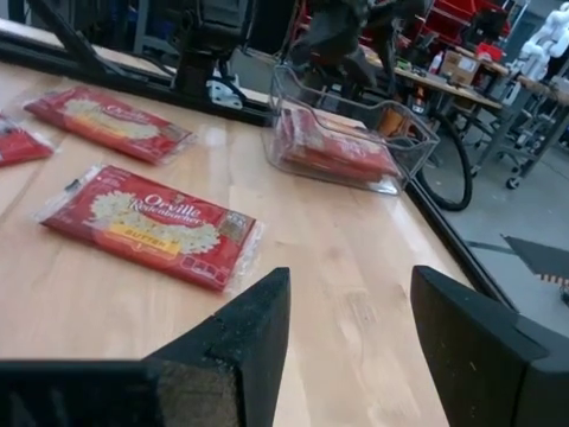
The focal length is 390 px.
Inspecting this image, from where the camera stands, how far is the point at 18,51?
0.56 meters

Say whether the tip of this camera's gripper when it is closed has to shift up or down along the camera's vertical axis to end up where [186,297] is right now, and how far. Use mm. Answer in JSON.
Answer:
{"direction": "down", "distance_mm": 49}

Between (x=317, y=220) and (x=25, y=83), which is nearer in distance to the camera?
(x=317, y=220)

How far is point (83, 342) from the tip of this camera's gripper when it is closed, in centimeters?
22.4

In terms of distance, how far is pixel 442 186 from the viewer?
3107 mm

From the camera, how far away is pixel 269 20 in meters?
3.62

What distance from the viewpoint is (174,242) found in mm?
345

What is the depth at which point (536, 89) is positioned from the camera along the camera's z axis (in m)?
3.13

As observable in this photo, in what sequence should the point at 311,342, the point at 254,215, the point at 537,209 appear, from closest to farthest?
the point at 311,342 → the point at 254,215 → the point at 537,209

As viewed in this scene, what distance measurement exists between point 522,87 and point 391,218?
352.4cm

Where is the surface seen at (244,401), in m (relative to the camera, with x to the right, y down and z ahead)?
(-0.006, 0.030, 0.062)

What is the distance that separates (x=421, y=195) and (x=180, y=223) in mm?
394

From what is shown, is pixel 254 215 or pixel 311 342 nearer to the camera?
pixel 311 342

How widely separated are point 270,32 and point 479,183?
2.46 metres

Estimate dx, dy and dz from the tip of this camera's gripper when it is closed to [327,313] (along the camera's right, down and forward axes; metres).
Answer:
(0.022, 0.073, 0.240)

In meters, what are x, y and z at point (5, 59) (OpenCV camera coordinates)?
(-0.383, -0.211, 0.553)

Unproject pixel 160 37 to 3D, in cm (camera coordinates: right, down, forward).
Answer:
(-80.8, -115.7, 257.0)

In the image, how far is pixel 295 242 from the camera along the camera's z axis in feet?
1.39

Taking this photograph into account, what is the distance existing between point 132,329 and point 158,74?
49.6cm

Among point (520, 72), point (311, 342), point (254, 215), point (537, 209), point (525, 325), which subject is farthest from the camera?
point (537, 209)

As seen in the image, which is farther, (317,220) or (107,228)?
(317,220)

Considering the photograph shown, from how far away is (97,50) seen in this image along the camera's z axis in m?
0.67

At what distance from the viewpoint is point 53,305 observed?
27.5cm

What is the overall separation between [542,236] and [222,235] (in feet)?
10.84

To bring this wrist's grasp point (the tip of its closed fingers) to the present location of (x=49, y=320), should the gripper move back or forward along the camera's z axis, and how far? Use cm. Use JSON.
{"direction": "forward", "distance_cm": 15.6}

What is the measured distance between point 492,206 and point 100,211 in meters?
3.36

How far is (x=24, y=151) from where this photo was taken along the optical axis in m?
0.39
